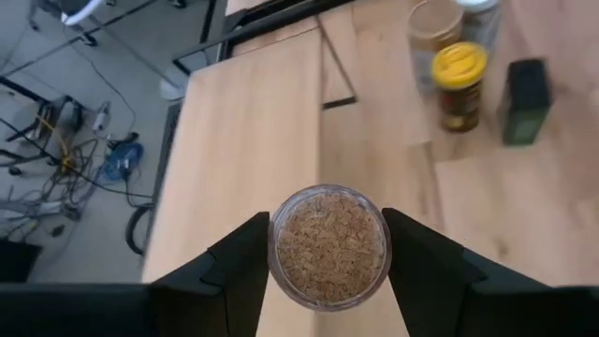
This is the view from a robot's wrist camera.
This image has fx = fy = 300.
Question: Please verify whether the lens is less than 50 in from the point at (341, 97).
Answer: yep

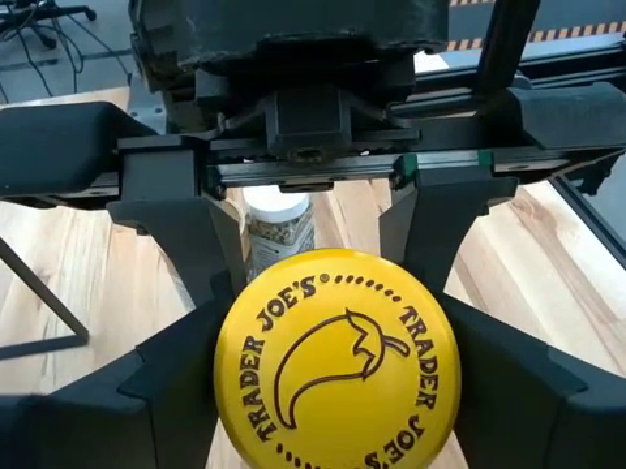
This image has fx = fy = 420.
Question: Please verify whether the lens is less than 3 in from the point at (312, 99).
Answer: nope

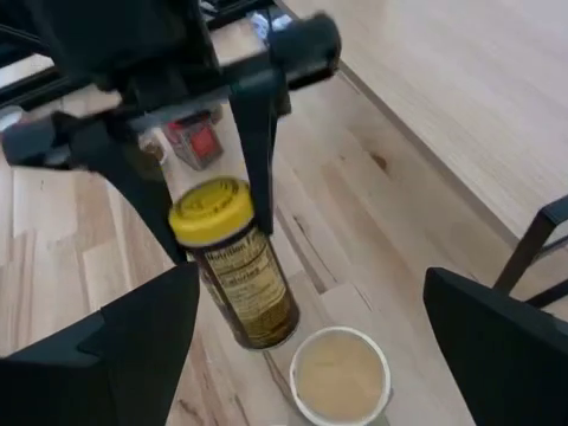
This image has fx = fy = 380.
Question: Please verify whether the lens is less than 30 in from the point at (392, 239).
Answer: yep

